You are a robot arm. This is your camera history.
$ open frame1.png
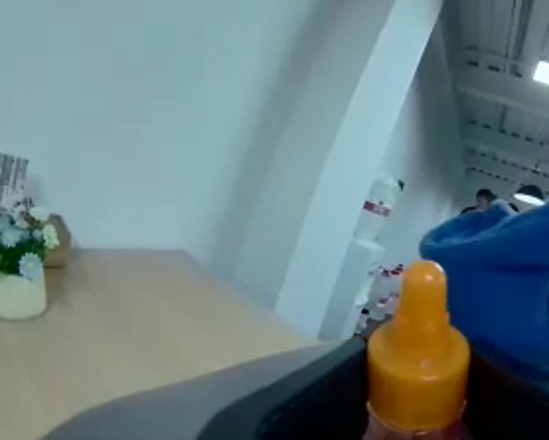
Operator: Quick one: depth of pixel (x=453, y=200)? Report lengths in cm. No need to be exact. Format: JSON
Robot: {"answer_cm": 420}
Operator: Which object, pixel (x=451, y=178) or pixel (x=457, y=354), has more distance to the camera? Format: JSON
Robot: {"answer": "pixel (x=451, y=178)"}
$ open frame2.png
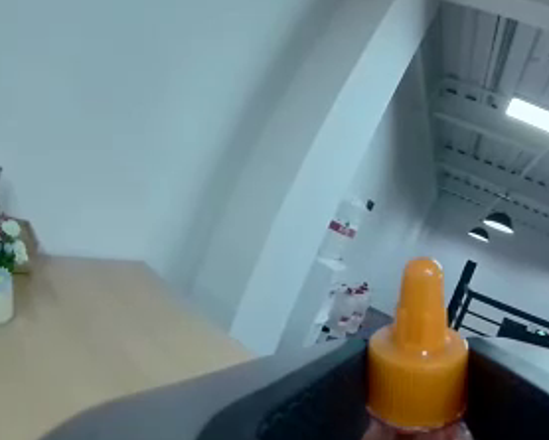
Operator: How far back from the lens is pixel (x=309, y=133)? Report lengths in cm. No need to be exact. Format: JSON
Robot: {"answer_cm": 118}
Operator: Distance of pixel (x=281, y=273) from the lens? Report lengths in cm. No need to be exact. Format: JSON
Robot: {"answer_cm": 142}
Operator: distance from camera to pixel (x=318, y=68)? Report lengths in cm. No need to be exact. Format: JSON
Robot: {"answer_cm": 119}
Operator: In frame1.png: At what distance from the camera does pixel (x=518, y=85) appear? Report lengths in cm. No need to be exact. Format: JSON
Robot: {"answer_cm": 217}
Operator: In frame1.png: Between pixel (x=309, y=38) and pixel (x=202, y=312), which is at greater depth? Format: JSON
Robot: {"answer": "pixel (x=309, y=38)"}
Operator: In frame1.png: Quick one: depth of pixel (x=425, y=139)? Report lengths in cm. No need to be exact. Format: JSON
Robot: {"answer_cm": 278}
